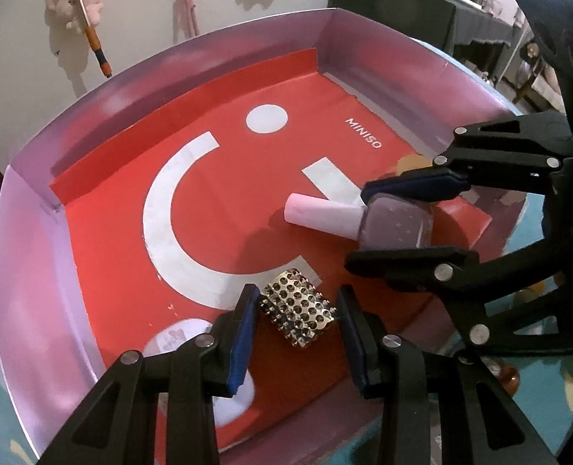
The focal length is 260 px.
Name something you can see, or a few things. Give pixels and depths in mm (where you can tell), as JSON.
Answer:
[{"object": "bottle", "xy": [396, 224], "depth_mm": 116}, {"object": "red-lined pink tray", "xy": [25, 278]}, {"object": "gold studded block", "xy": [298, 314], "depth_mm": 101}]

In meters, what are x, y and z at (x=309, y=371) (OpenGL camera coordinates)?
(0.010, -0.067, -0.111)

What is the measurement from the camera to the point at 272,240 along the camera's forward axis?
0.143 meters

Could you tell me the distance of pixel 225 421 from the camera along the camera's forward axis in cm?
8.2

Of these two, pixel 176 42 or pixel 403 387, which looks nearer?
pixel 403 387

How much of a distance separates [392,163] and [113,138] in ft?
0.669

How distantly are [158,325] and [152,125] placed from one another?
140 mm

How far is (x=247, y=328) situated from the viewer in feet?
0.300

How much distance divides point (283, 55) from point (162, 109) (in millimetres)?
111

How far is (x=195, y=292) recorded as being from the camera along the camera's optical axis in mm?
130

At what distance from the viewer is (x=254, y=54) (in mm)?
174

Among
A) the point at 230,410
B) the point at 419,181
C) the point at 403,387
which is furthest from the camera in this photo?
the point at 419,181

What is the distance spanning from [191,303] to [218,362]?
6.4 centimetres

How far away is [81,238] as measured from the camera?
0.142 meters

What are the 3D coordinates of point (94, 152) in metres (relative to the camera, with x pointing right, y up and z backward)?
(-0.142, 0.058, -0.142)

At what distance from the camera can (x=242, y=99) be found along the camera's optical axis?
189mm

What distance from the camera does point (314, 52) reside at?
0.629 ft

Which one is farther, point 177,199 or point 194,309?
point 177,199
